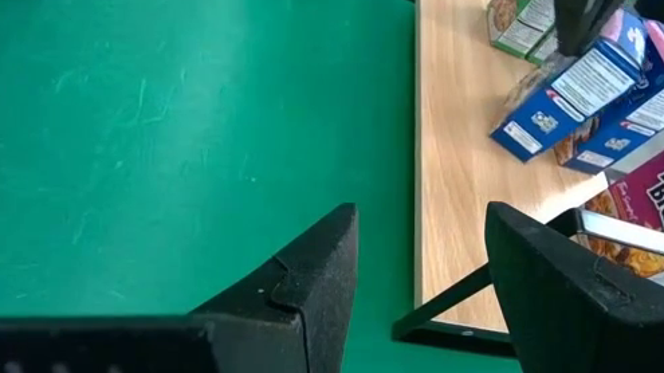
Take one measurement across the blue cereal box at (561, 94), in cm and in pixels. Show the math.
Actual size ≈ 13.3 cm
Edges: (499, 141), (644, 34)
Size in the image = sqrt((644 - 499)^2 + (141 - 34)^2) = 180 px
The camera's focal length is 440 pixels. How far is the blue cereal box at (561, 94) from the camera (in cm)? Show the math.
Depth = focal length * actual size / size in the image = 440 * 13.3 / 180 = 32.5 cm
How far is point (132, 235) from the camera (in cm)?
26.5
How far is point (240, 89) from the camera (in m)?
0.360
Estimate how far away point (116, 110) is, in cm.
30.6
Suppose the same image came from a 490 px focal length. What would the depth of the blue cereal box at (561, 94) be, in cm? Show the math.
Depth = focal length * actual size / size in the image = 490 * 13.3 / 180 = 36.2 cm
